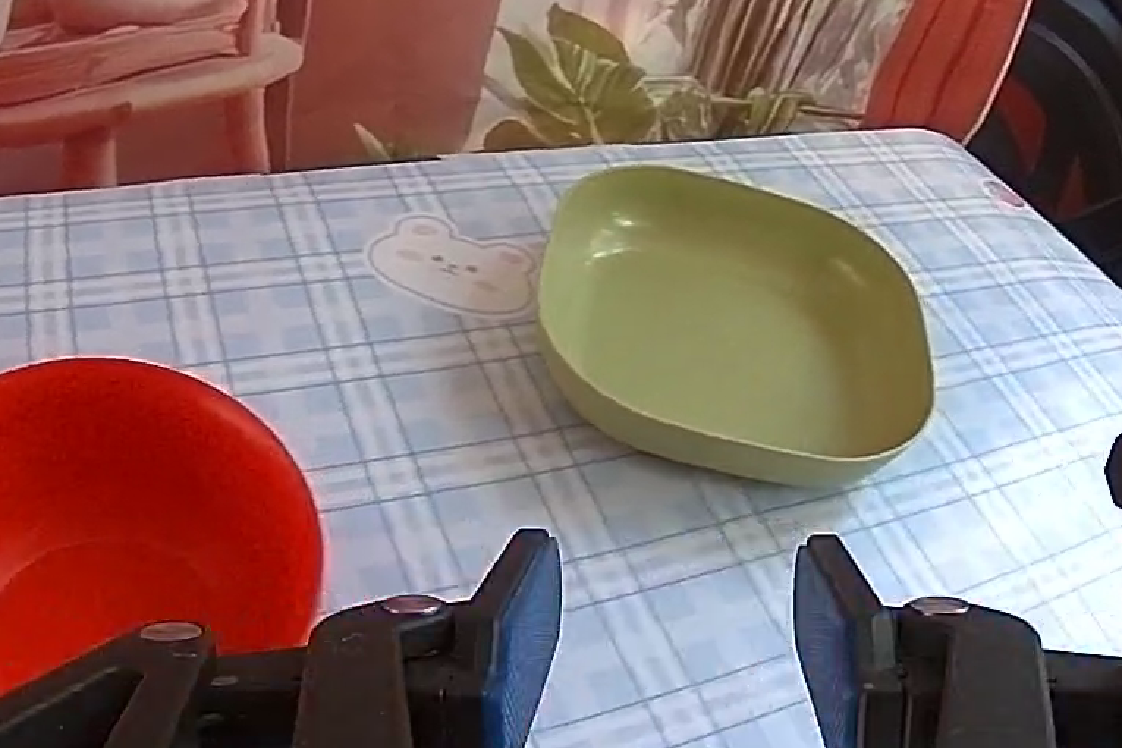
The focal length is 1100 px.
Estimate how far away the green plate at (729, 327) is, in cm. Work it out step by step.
Actual size ≈ 14.9 cm
Edge pixels: (540, 280), (931, 378)
Size in the image = √((931 − 540)² + (378 − 280)²) = 403 px
Depth = focal length × actual size ÷ size in the image = 1100 × 14.9 ÷ 403 = 40.7 cm
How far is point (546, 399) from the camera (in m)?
0.380
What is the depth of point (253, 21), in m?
0.551
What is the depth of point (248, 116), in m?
0.587
